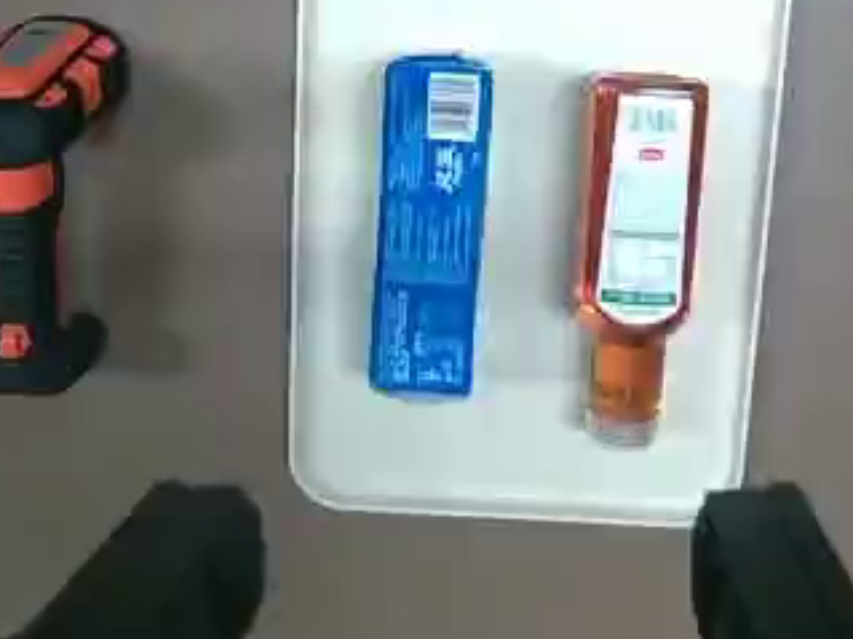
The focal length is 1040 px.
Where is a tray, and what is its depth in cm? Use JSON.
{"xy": [549, 455], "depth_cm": 61.2}
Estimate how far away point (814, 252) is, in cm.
59.2
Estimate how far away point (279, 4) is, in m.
0.565
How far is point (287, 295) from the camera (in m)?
0.594
